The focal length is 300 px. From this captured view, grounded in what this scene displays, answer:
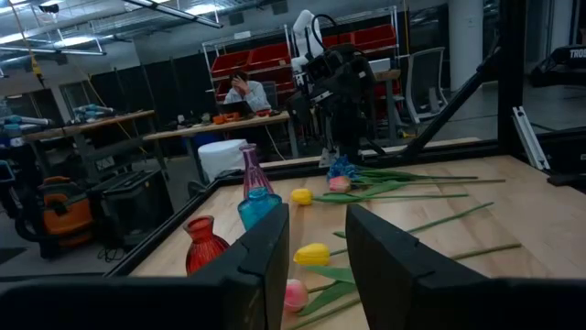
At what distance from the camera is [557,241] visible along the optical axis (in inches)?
14.90

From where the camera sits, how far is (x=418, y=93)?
3.03m

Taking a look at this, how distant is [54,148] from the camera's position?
343.0 centimetres

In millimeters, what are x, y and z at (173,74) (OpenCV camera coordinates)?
(-1899, -1451, 4618)

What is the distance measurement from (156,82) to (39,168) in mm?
2100

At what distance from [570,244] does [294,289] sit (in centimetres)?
35.3

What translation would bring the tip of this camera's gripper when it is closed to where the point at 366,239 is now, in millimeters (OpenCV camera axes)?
(11, 2, -25)

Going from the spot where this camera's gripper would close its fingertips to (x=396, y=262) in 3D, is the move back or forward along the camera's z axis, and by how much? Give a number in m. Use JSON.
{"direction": "back", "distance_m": 0.043}

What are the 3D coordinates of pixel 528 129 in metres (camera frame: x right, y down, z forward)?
(0.500, -0.081, 0.627)

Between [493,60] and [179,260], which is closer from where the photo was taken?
[179,260]

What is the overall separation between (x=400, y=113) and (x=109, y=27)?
189.47 inches

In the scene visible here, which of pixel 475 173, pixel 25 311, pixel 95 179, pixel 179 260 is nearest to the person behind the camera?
pixel 25 311

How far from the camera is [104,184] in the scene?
253.4 cm

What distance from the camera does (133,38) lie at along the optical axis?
4.91 metres

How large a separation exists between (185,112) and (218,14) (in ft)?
5.75

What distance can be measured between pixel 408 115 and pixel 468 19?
224.6 centimetres

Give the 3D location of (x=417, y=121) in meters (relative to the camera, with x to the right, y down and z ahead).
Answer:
(1.255, -0.473, 3.036)

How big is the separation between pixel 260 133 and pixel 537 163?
302.0 centimetres

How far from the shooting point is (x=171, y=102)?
465.6cm

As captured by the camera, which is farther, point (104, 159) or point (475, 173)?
point (104, 159)

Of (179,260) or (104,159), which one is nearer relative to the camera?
(179,260)

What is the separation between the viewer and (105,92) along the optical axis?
4.88 meters

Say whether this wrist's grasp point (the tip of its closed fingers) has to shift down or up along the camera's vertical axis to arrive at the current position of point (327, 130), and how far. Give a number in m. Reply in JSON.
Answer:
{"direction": "up", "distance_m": 0.107}

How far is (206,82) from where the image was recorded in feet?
15.03

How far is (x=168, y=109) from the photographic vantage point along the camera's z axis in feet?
15.27

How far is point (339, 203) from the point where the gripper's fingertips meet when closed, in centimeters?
50.2

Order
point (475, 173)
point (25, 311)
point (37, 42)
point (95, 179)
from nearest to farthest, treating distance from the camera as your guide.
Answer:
1. point (25, 311)
2. point (475, 173)
3. point (95, 179)
4. point (37, 42)
